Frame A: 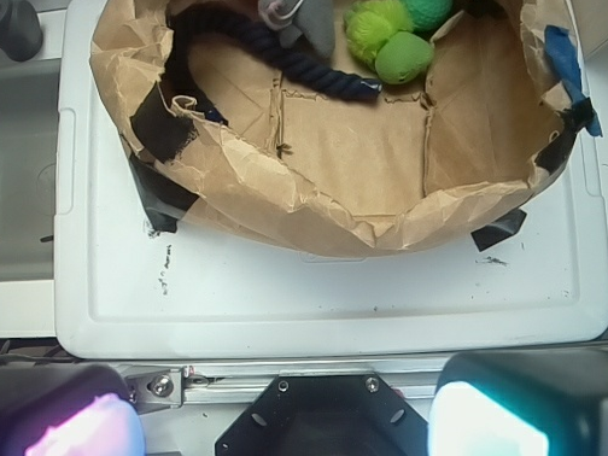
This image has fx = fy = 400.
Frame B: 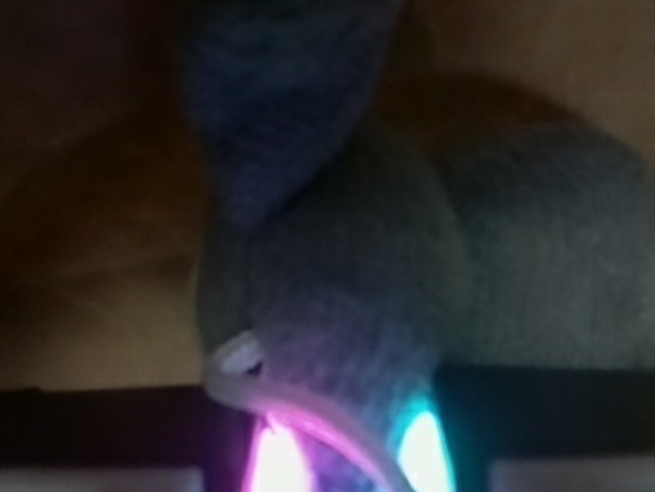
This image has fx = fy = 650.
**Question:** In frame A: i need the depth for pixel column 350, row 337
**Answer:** 27.8 centimetres

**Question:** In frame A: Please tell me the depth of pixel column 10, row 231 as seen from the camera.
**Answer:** 34.7 centimetres

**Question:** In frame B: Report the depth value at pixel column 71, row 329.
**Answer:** 8.5 centimetres

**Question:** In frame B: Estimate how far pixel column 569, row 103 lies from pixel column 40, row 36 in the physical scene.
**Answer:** 7.0 centimetres

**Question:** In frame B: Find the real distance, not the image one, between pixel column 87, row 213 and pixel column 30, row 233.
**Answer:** 0.8 centimetres

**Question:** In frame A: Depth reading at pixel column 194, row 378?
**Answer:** 27.0 centimetres

